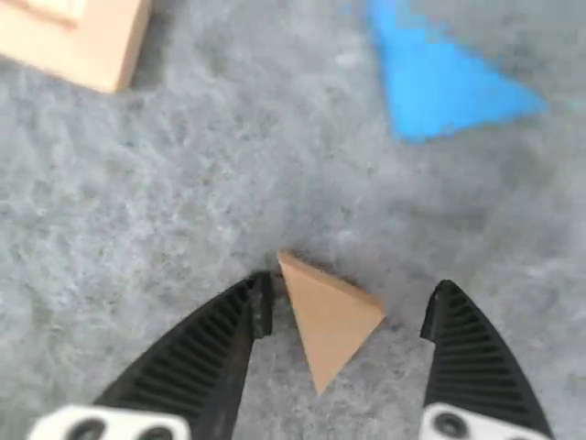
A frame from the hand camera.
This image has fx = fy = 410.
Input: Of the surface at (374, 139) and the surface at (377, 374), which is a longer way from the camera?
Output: surface at (377, 374)
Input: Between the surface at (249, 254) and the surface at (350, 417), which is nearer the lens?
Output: surface at (249, 254)
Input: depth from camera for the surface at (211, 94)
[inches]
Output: 3.9
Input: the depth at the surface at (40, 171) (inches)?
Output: 4.0
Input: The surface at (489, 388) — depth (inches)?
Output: 3.3
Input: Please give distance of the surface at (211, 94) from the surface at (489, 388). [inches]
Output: 3.5
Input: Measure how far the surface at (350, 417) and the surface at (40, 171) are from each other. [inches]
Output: 4.7
